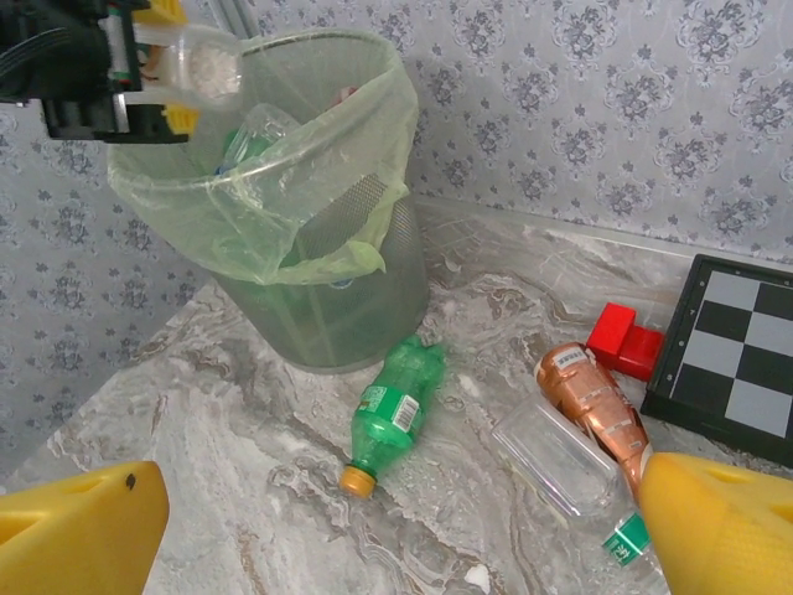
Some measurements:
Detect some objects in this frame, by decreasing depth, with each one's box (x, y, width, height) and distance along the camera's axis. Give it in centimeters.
red block: [586, 302, 78, 80], 46.7 cm
green plastic bottle: [340, 335, 105, 163], 43.7 cm
crushed copper can: [534, 343, 119, 155], 41.8 cm
black and white checkerboard: [642, 255, 151, 210], 41.2 cm
light green trash bag: [108, 30, 310, 255], 33.0 cm

